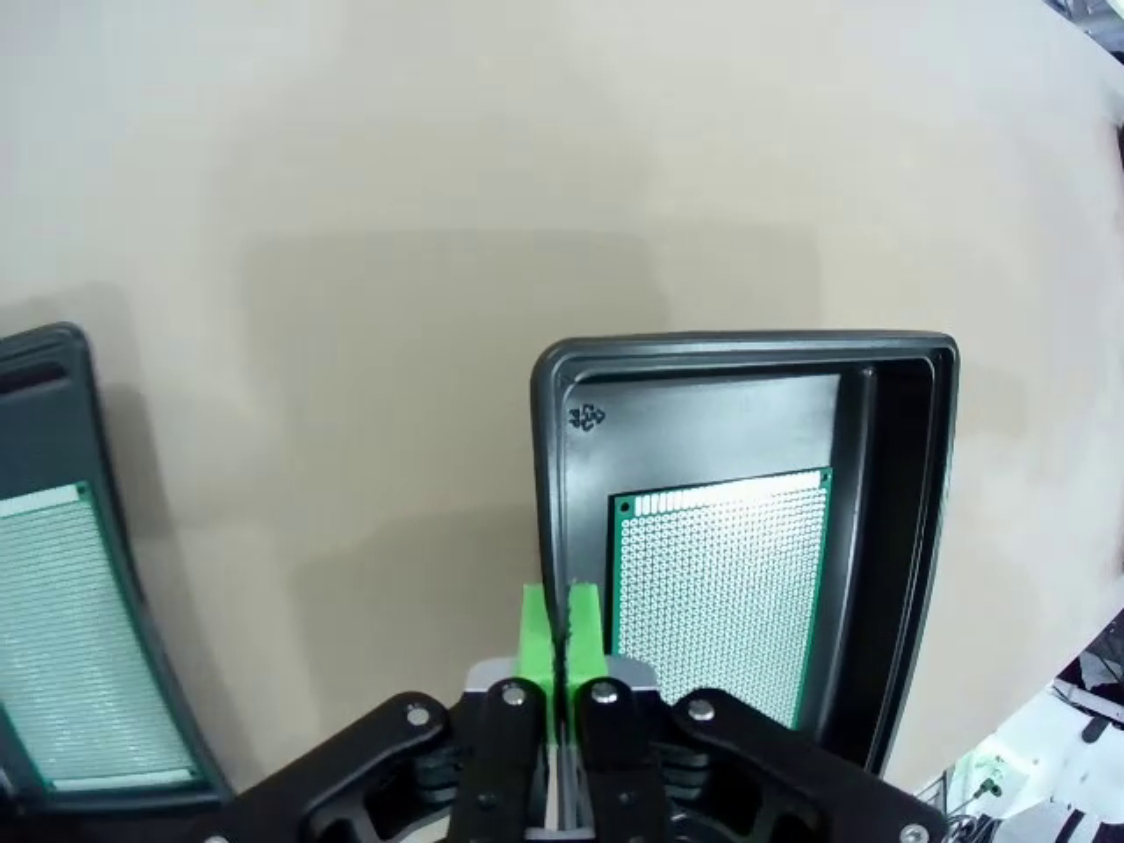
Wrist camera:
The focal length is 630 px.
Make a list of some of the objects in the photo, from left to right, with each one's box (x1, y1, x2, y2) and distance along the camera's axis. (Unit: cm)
green perforated circuit board: [0, 483, 198, 790]; 17.1 cm
green perforated circuit board: [611, 469, 831, 727]; 17.3 cm

